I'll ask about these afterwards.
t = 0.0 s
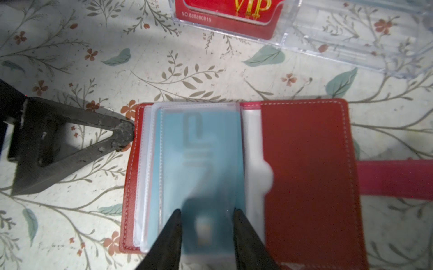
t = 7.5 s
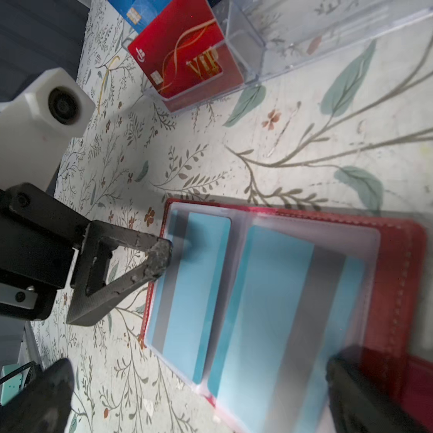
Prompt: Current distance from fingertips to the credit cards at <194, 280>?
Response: 6.2 cm.

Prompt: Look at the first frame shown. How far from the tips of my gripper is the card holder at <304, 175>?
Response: 6.8 cm.

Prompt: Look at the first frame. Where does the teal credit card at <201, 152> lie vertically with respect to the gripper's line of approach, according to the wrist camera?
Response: Up by 3.3 cm.

